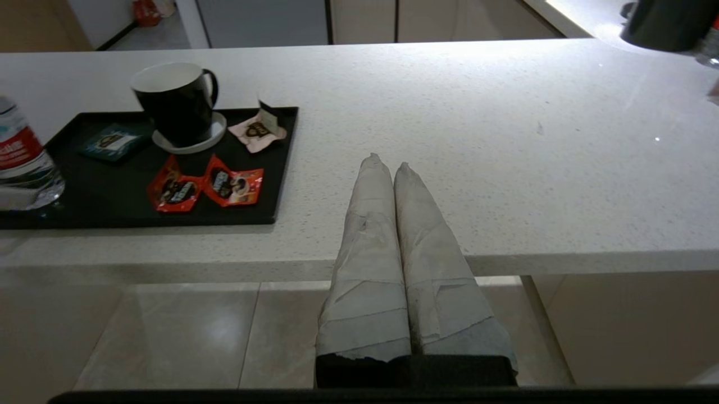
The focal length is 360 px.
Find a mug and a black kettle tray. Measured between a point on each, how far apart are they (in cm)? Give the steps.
Mug: pixel (168, 86), depth ≈ 44.2 cm
Black kettle tray: pixel (103, 201), depth ≈ 41.6 cm
Gap in the image plane ≈ 15.5 cm
Depth gap = 44.2 - 41.6 = 2.6 cm
Straight-line distance = √(gap in the image plane² + depth gap²) = √(15.5² + 2.6²) = 15.7 cm
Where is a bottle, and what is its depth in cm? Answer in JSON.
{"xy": [31, 178], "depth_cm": 39.3}
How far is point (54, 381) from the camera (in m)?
1.019
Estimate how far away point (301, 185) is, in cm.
43.6
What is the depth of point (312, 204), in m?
0.411
